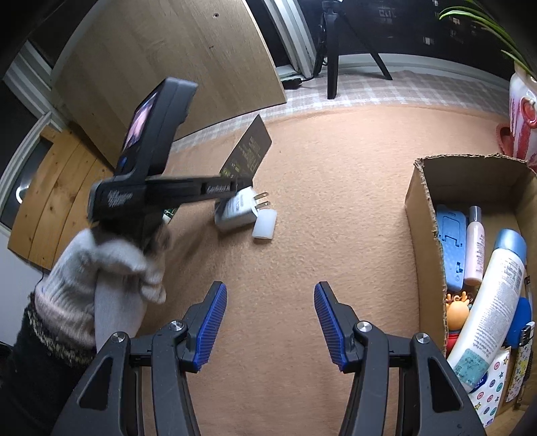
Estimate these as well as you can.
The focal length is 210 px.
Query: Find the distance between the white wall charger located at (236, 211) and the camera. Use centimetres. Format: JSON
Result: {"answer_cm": 21.7}
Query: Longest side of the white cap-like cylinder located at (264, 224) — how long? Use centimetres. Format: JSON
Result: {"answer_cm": 3.4}
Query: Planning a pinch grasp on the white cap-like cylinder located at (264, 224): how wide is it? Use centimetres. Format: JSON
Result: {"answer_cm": 2.1}
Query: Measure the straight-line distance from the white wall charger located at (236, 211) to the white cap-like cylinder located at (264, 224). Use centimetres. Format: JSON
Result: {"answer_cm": 3.3}
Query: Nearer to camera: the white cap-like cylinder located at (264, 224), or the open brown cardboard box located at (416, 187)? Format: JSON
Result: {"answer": "open brown cardboard box"}
